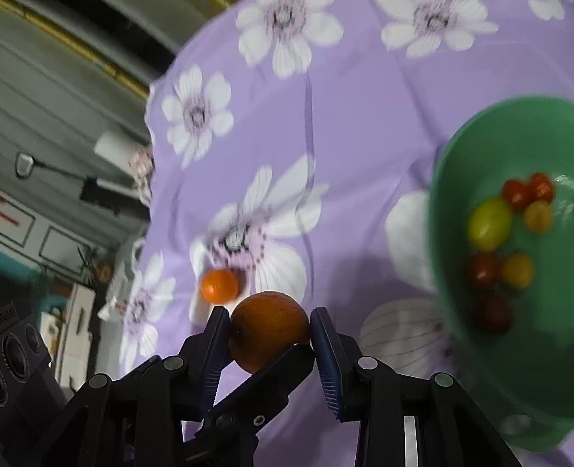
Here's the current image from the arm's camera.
Of pixel (196, 320) and pixel (414, 120), the one sitting further away is pixel (196, 320).
Of pixel (408, 114) and pixel (215, 453), the one sitting further away is pixel (408, 114).
Of pixel (85, 126) and pixel (211, 123), the one sitting further away is pixel (85, 126).
The vector from pixel (196, 320) to pixel (215, 453) has a length of 10.0 inches.
The estimated depth of pixel (241, 394) from the camera is 3.1 inches.
Pixel (241, 394) and pixel (414, 120) sit about 11.4 inches from each other.
The 3D distance between pixel (211, 123) and pixel (85, 126) comes to 41.5 inches.
